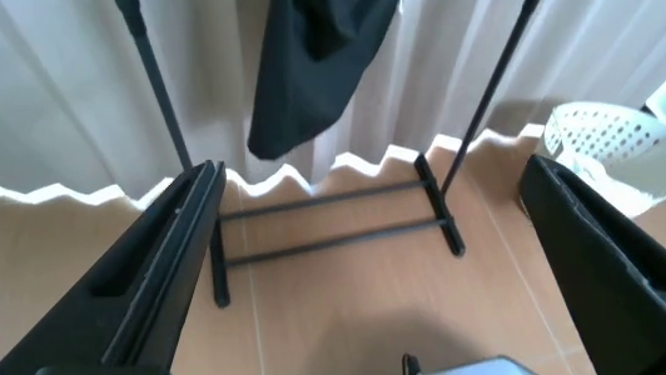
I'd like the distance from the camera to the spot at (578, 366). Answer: About 113.3 cm
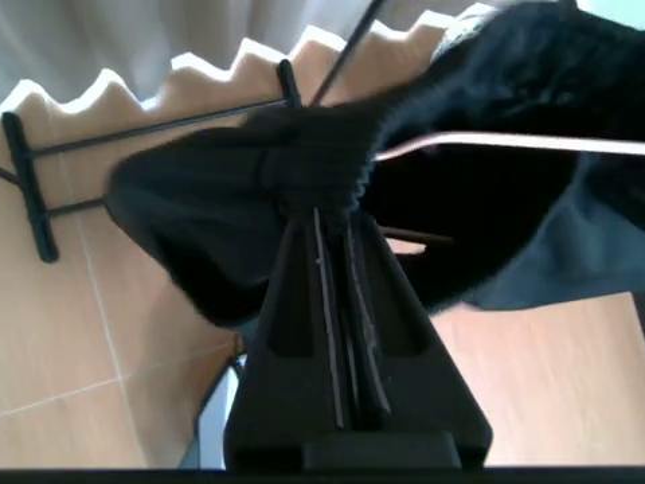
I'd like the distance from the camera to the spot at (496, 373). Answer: About 137.2 cm
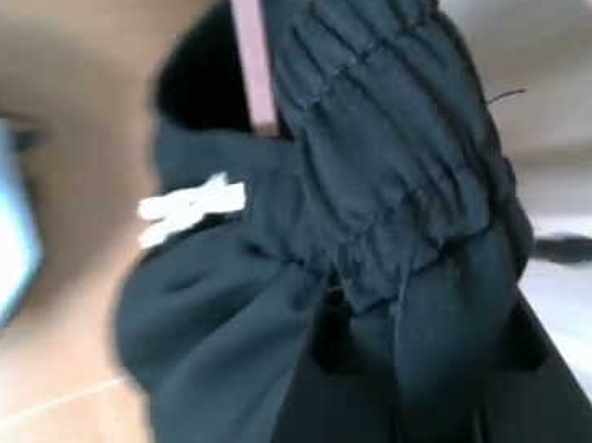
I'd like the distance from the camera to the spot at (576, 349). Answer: About 88.0 cm
